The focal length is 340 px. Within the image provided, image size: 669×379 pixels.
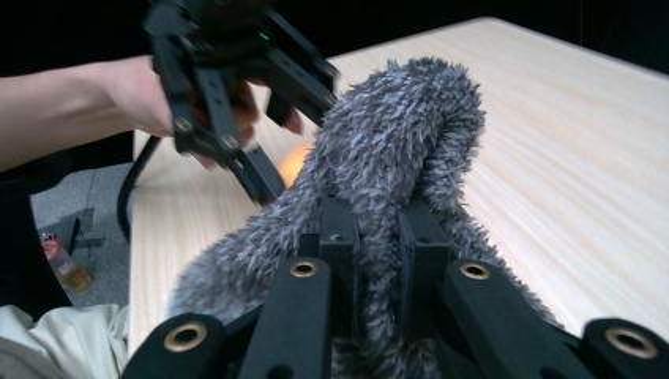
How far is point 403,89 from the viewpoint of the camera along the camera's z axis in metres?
0.087

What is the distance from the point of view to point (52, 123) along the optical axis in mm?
278

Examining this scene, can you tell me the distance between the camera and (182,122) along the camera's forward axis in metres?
0.169

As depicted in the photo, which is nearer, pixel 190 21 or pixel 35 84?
pixel 190 21

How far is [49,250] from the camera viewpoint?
3.225 feet

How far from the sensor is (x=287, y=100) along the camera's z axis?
211 millimetres

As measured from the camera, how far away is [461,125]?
0.090m

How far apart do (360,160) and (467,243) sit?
3.8cm

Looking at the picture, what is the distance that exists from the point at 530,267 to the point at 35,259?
1.630 ft

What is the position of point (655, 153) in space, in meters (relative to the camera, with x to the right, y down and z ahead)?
(0.290, -0.032, 0.307)

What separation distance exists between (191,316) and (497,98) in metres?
0.425

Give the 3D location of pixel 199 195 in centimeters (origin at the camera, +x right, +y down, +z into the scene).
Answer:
(-12.9, 0.6, 32.9)

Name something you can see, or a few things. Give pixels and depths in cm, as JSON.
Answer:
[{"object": "grey fuzzy sock", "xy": [395, 150], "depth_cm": 8.4}]

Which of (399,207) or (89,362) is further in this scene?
(89,362)

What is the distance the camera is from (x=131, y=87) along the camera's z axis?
243 millimetres

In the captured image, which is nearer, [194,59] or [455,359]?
[455,359]

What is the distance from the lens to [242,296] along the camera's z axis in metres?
0.089

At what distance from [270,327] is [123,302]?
122.5cm
